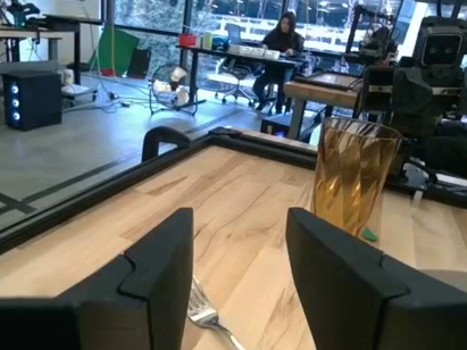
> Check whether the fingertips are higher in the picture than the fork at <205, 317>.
yes
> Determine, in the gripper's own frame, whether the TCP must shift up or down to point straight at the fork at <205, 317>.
down
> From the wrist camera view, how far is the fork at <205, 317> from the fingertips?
248 millimeters
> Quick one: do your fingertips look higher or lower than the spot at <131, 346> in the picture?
higher
